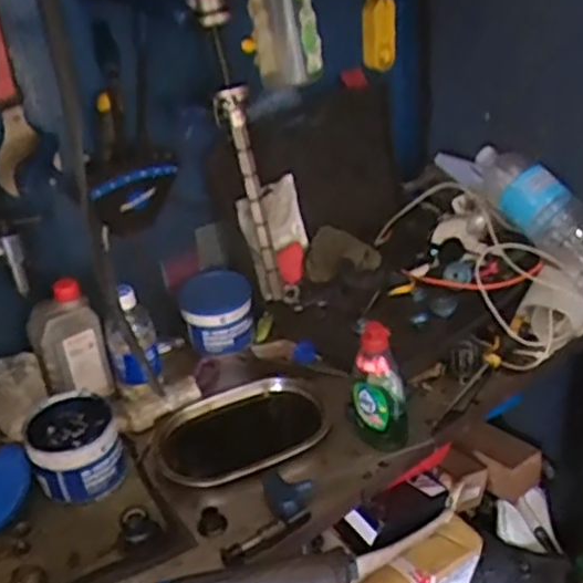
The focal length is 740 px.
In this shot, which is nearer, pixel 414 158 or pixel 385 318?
pixel 385 318

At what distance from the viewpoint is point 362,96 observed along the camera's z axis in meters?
1.169

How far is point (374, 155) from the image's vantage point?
3.975 feet

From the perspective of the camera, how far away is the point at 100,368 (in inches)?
38.50

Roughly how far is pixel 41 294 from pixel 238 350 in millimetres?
288

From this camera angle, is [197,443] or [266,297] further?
[197,443]

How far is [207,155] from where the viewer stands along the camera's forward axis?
39.86 inches

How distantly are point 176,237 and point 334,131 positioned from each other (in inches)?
11.78

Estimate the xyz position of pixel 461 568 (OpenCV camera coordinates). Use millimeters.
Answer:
(275, 447, 1180)

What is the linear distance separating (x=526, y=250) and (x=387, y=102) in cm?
33.2

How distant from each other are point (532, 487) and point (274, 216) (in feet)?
2.364

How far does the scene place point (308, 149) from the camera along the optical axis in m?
1.178

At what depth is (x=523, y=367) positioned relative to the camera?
3.255 ft

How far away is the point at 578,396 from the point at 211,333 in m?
0.653

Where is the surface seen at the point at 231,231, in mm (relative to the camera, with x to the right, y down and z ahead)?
(-85, -85, 1058)

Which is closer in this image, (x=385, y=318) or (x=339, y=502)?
(x=339, y=502)

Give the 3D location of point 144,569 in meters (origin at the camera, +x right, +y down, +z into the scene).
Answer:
(-0.153, 0.290, 0.770)

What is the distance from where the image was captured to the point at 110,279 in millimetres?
783

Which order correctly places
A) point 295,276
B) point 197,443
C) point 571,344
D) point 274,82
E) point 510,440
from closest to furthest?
point 274,82 < point 571,344 < point 295,276 < point 197,443 < point 510,440

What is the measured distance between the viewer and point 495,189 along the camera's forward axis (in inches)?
45.94

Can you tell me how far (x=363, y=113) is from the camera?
1.178 metres

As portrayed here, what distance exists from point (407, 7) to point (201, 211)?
0.487 meters

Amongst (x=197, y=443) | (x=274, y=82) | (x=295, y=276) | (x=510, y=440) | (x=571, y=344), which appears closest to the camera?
(x=274, y=82)
